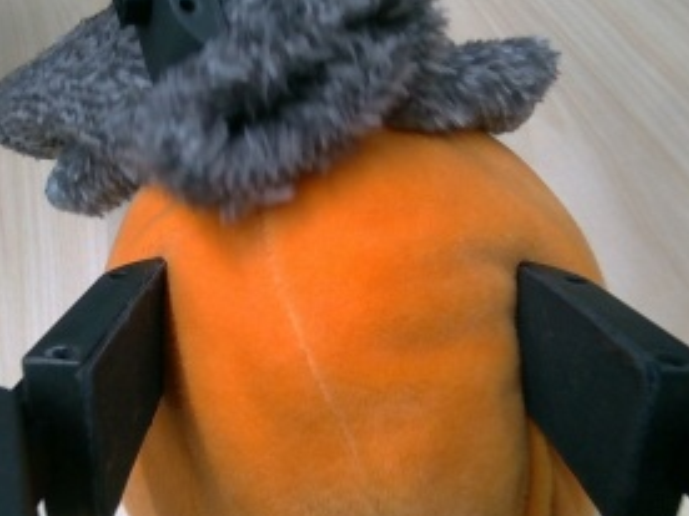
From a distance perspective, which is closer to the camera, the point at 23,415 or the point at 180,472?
the point at 23,415

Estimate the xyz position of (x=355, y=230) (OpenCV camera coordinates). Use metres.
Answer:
(0.002, -0.005, 0.091)

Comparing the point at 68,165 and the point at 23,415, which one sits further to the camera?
the point at 68,165

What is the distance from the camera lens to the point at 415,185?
97 millimetres

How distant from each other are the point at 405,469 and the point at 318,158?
50 millimetres

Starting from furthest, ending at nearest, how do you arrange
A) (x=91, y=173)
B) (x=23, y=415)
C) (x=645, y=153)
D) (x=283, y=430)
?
1. (x=645, y=153)
2. (x=91, y=173)
3. (x=283, y=430)
4. (x=23, y=415)

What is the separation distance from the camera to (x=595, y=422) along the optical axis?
7.4 centimetres

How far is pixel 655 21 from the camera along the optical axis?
0.283m

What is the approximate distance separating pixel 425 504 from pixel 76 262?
0.610ft

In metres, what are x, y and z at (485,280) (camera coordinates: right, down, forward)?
(0.021, 0.003, 0.087)

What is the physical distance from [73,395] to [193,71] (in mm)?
54

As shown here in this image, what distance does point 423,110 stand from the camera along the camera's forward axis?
101 millimetres

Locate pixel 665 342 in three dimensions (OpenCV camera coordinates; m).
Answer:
(0.039, 0.010, 0.070)

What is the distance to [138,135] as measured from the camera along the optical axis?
0.288ft

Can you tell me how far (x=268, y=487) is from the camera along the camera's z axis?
3.00 inches

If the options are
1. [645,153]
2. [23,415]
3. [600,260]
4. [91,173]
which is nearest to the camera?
[23,415]

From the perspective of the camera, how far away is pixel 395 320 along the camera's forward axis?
0.091 metres

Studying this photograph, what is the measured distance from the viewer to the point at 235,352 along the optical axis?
3.41 inches

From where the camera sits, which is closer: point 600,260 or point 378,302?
point 378,302

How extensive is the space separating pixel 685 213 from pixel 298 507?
20.5 cm

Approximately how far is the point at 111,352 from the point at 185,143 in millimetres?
36

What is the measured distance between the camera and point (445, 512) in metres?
0.077

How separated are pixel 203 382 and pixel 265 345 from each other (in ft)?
0.044
